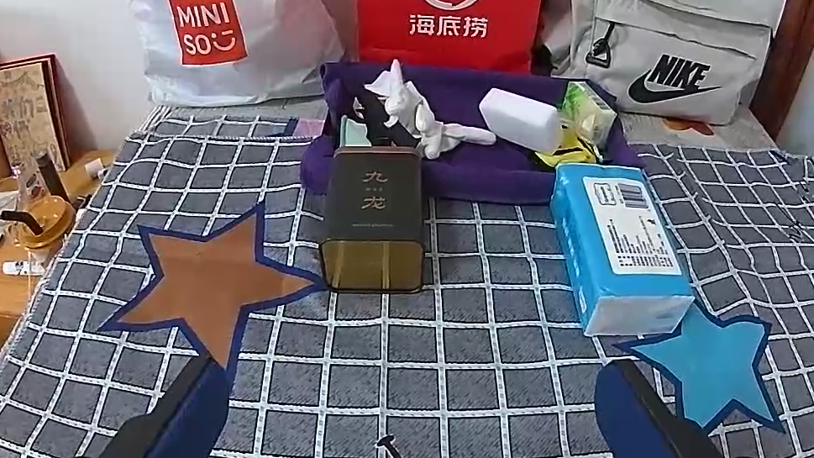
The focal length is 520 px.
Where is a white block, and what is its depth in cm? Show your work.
Position in the image: (520, 118)
Edges: (478, 106), (561, 134)
Apparent size = sqrt((561 - 478)**2 + (134 - 106)**2) = 88 px
True size ~ 9.1 cm
Distance = focal length * true size / apparent size = 520 * 9.1 / 88 = 53.8 cm
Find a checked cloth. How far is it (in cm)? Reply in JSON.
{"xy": [487, 397], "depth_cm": 35.6}
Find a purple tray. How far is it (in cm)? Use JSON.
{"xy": [487, 183], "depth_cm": 49.2}
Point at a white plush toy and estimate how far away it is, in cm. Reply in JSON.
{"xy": [420, 116], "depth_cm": 51.9}
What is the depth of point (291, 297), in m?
0.415
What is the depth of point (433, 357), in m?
0.380
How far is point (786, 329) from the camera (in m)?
0.398
